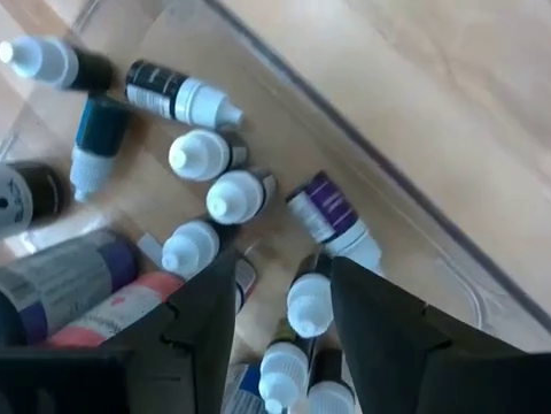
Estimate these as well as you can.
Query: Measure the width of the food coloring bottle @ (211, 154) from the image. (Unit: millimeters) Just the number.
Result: 17
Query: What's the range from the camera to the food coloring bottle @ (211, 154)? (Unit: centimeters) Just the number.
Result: 12.7
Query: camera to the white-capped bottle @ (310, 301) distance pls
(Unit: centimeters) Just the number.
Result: 12.5
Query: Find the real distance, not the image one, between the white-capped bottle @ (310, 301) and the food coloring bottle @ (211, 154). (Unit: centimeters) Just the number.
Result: 6.0
